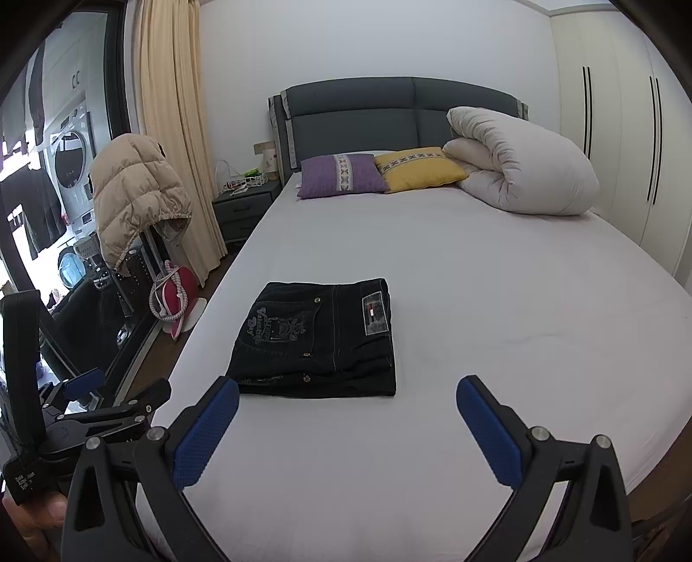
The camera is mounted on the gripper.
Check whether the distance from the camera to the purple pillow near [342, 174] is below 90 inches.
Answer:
yes
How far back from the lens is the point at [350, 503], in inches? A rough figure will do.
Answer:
Its depth is about 9 inches.
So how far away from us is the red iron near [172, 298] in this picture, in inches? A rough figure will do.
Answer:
About 47 inches from the camera.
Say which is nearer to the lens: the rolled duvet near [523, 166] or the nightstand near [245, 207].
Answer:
Closer: the rolled duvet
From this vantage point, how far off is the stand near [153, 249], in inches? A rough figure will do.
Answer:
Roughly 45 inches from the viewpoint.
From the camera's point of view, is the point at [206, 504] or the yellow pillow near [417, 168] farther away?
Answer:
The yellow pillow near [417, 168] is farther.
